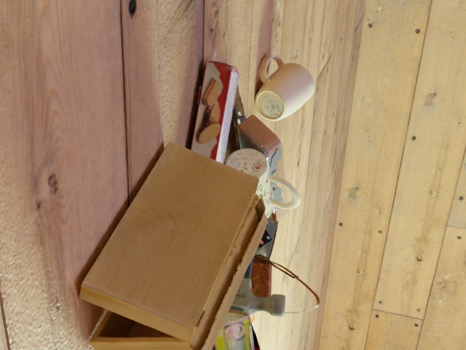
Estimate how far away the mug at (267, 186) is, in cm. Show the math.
Endpoints: (239, 149), (287, 210)
Actual span ≈ 11.2 cm
Apparent span = sqrt((287 - 239)^2 + (210 - 149)^2) = 78 px
Focal length ≈ 730 px
Distance = focal length * actual span / apparent span = 730 * 11.2 / 78 = 104.8 cm
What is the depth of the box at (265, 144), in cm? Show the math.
Endpoints: (237, 91), (282, 201)
Actual span ≈ 18.9 cm
Apparent span = sqrt((282 - 237)^2 + (201 - 91)^2) = 119 px
Distance = focal length * actual span / apparent span = 730 * 18.9 / 119 = 115.9 cm
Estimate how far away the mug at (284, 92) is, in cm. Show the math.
Endpoints: (275, 55), (275, 121)
Actual span ≈ 11.9 cm
Apparent span = 121 - 55 = 66 px
Distance = focal length * actual span / apparent span = 730 * 11.9 / 66 = 131.6 cm
